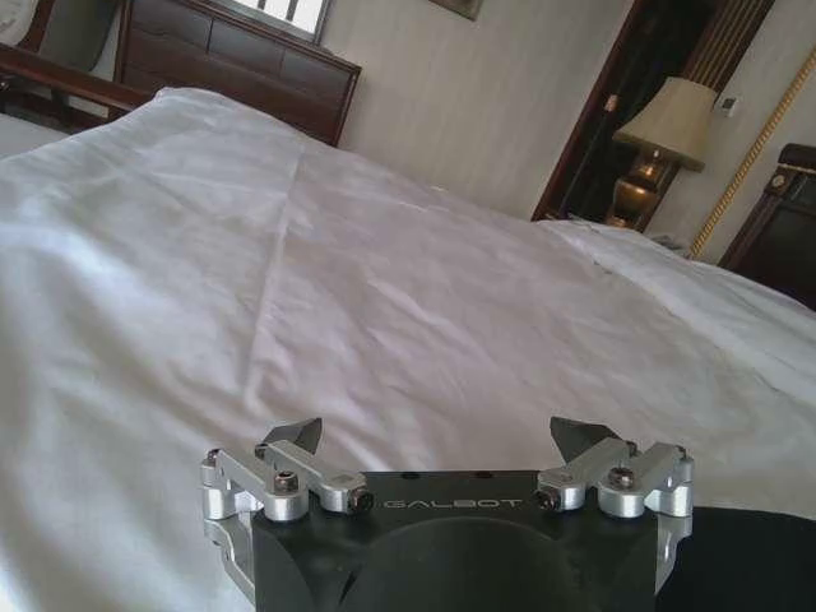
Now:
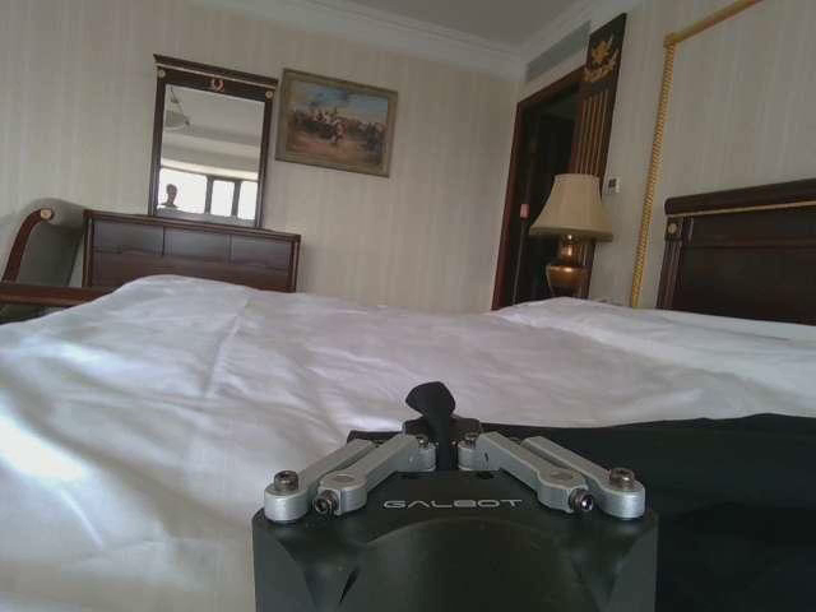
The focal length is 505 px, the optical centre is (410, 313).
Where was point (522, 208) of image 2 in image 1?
[610, 99]
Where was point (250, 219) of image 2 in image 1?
[309, 32]
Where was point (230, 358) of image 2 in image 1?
[278, 304]
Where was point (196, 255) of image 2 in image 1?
[244, 61]
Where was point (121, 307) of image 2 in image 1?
[152, 142]
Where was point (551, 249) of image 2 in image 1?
[626, 158]
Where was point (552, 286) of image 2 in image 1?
[616, 204]
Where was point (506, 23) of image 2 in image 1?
out of view
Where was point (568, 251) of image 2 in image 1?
[647, 170]
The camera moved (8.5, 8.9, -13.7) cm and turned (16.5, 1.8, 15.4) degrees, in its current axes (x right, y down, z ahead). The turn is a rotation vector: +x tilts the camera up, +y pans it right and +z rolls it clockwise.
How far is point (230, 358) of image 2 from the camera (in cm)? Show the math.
Same point in image 1: (278, 304)
Lens distortion: small
Without the rotation = (278, 304) rotated by (-16.5, -1.8, -15.4) degrees = (277, 492)
Disparity in y = 492 - 358 = 134 px
Pixels from centre = 492 - 313 = 179 px
Depth = (focal length × move down - pixels from centre × move ahead) / disparity = (505 × 8.9 - 179 × (-13.7)) / 134 = (4494.5 - (-2452.3)) / 134 = 6946.8 / 134 = 51.8 cm
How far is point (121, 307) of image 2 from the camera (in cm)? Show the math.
Same point in image 1: (152, 142)
Lens distortion: small
Without the rotation = (152, 142) rotated by (-16.5, -1.8, -15.4) degrees = (124, 364)
Disparity in y = 364 - 307 = 57 px
Pixels from centre = 364 - 313 = 51 px
Depth = (focal length × move down - pixels from centre × move ahead) / disparity = (505 × 8.9 - 51 × (-13.7)) / 57 = (4494.5 - (-698.7)) / 57 = 5193.2 / 57 = 91.1 cm
